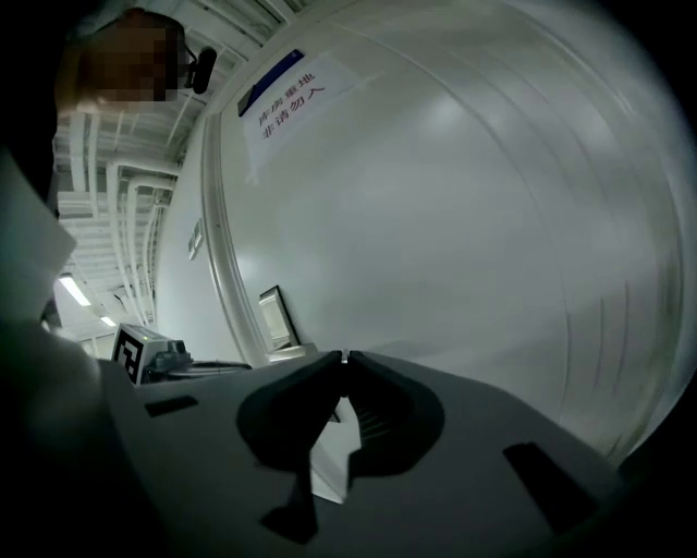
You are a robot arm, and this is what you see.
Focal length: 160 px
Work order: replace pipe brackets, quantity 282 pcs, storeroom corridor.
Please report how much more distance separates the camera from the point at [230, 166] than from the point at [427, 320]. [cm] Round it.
~18 centimetres

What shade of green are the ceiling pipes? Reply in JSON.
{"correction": "The ceiling pipes are not green", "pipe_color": "white"}

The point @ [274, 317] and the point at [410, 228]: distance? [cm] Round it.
~31 centimetres

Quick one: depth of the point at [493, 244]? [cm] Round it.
~16 centimetres

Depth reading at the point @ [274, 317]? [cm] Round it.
~33 centimetres

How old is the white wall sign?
The photo doesn't show how old the sign is, so I can't tell.

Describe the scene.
A wide-angle view shows an indoor space with a large pale wall or door bearing a sign with Chinese characters. White pipes and lights run along the ceiling on the left, where a device with a black-and-white square marker is also visible. Dark gripper jaws are in the foreground, and a person's blurred face is at the upper left.

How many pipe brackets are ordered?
282 pcs

